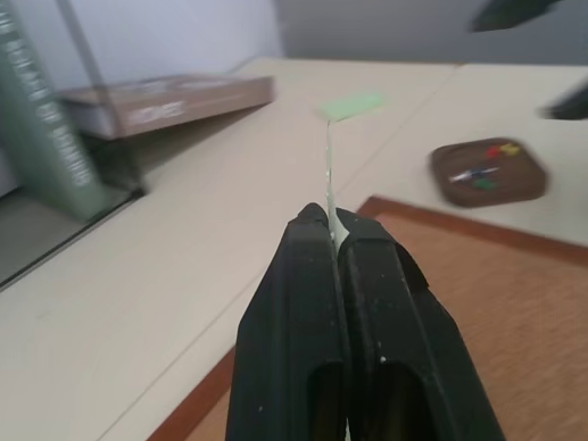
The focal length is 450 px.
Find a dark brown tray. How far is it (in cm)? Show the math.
Pixel: (518, 184)
Edge pixels: (434, 180), (541, 165)
Size in the image = sqrt((541 - 434)**2 + (180 - 165)**2) = 108 px
Real size ~ 9.4 cm
Depth = focal length * real size / size in the image = 450 * 9.4 / 108 = 39.2 cm
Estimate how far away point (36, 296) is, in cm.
39.6
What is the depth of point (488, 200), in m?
0.38
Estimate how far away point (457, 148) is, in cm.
44.4
